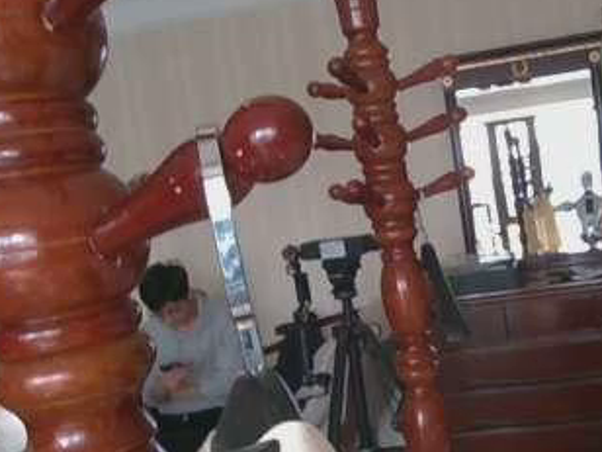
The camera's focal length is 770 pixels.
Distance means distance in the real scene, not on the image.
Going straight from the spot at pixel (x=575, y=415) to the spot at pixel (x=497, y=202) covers 1.00 meters.
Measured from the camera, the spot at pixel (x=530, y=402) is 3.04 meters away.
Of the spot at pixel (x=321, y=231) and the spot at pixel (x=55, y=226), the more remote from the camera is the spot at pixel (x=321, y=231).
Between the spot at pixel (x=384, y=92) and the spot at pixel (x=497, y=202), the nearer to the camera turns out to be the spot at pixel (x=384, y=92).
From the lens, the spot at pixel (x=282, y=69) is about 3.68 meters away.
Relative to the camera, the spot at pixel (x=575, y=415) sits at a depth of 3.00 meters.
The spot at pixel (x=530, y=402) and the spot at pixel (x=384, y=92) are 2.19 meters apart.
